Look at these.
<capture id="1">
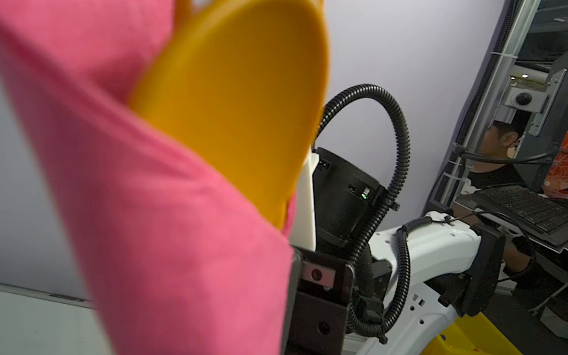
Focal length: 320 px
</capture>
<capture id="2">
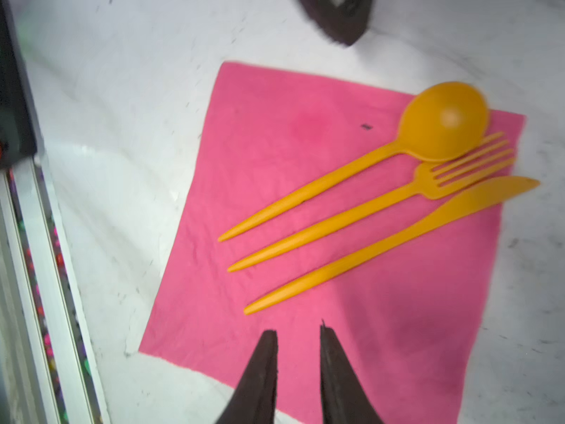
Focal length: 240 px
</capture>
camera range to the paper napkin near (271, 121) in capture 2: 164mm.
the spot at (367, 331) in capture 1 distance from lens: 291mm.
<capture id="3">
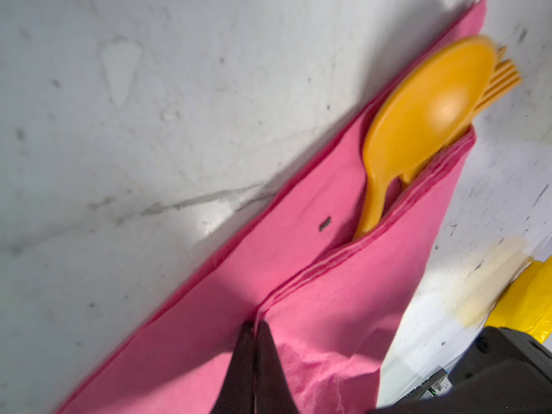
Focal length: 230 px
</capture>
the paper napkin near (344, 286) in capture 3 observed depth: 109mm.
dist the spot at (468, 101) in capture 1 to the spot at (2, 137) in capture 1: 936mm.
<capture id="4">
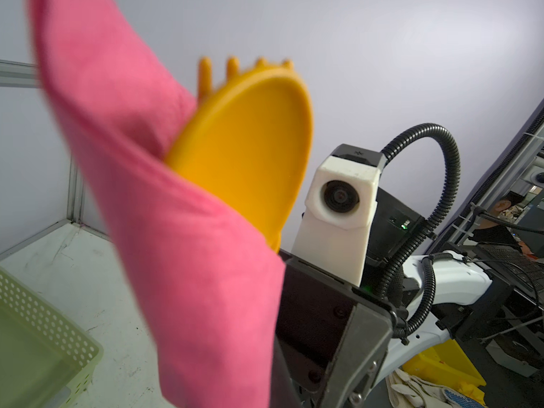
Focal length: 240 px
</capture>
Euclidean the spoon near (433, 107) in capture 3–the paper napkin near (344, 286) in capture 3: 73mm.
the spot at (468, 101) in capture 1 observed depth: 706mm.
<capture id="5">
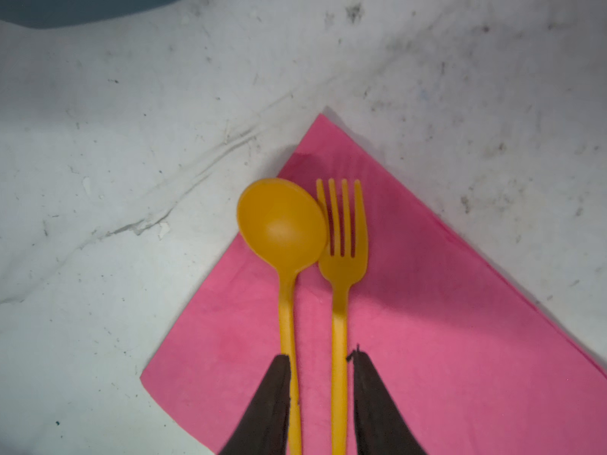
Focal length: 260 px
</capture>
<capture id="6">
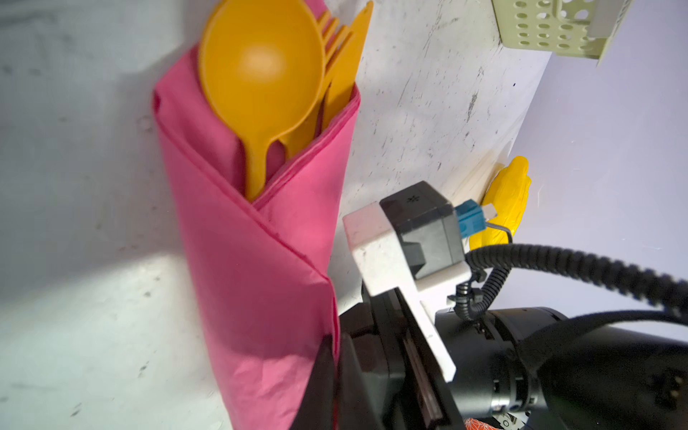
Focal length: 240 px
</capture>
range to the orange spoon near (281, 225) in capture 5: 110mm.
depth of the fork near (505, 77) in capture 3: 89mm.
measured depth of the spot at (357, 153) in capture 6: 150mm.
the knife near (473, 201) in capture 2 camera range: 133mm.
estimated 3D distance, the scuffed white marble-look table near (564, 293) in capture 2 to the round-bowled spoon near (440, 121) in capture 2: 114mm.
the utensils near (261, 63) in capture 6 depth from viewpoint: 79mm.
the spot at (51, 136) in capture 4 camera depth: 533mm.
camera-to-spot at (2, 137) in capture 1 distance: 575mm.
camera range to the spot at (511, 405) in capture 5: 111mm.
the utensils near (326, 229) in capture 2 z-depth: 150mm.
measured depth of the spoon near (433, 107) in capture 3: 79mm.
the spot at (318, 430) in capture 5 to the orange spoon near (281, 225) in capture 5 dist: 115mm.
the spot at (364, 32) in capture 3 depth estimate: 67mm.
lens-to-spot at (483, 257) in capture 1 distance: 430mm.
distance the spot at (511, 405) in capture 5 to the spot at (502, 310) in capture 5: 45mm.
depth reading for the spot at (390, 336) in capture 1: 467mm.
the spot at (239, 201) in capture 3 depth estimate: 69mm.
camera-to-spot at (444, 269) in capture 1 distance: 408mm.
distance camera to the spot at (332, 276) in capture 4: 172mm.
